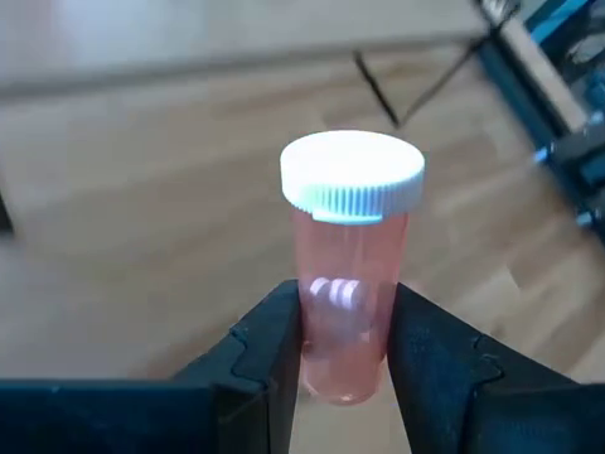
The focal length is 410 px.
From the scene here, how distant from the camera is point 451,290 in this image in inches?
16.46

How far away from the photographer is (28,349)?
26.6 centimetres

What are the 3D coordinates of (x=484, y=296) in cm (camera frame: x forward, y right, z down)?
(43.1, 19.5, 7.5)

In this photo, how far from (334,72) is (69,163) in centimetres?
30.2

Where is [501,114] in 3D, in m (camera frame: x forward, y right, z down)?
(0.583, 0.288, -0.163)

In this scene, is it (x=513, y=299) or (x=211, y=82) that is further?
(x=513, y=299)

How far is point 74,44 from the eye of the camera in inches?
7.78

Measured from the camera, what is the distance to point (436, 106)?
0.531m

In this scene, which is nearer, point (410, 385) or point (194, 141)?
point (410, 385)

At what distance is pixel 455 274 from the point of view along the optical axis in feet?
1.405

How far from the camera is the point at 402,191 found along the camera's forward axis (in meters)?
0.073

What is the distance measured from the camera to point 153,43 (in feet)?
0.705

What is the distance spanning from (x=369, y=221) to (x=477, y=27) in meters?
0.364

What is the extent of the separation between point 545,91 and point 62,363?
703 mm

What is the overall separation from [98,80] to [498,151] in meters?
0.504

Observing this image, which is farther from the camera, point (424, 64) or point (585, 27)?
point (585, 27)

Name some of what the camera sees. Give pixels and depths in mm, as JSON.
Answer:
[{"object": "held bottle", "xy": [345, 264], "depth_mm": 81}]

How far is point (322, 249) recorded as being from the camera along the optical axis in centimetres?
8.1
